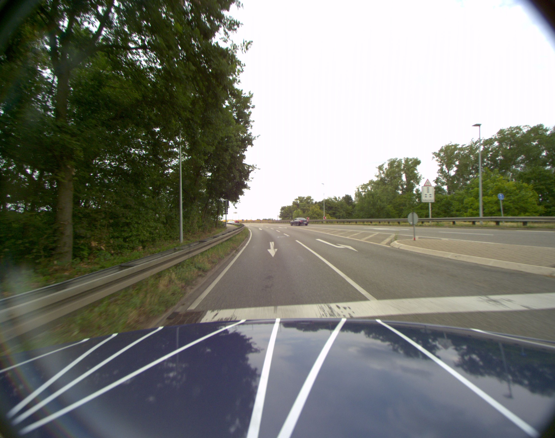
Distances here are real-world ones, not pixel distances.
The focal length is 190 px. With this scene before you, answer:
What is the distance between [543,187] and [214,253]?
73.7 m

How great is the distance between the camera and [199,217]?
17323 millimetres

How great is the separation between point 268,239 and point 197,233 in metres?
7.29

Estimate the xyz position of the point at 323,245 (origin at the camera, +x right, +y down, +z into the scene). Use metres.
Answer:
(2.44, 1.31, 10.62)

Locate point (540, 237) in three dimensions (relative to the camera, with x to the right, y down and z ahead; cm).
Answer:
(1335, 84, 991)

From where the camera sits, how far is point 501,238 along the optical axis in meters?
10.3

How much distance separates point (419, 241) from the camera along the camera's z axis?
9.42 metres

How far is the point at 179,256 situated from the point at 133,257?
3529 mm

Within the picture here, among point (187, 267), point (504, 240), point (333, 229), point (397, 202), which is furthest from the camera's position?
point (397, 202)

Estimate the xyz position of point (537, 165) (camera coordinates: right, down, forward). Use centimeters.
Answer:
(6275, -1346, 4726)

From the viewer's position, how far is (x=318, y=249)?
367 inches

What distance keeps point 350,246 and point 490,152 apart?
261ft

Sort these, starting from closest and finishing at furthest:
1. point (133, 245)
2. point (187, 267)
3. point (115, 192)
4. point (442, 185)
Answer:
point (187, 267), point (115, 192), point (133, 245), point (442, 185)

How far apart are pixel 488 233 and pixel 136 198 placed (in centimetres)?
2094

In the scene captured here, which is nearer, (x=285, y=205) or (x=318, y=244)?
(x=318, y=244)

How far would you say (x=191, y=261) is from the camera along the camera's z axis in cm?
585

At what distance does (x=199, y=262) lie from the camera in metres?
6.02

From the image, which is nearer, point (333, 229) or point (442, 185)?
point (333, 229)

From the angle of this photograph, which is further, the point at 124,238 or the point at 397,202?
the point at 397,202

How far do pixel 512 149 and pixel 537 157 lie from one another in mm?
6395

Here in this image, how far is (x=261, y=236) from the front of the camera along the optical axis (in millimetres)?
17981

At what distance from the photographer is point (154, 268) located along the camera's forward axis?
3.94 m

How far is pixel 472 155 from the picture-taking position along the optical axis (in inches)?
2566
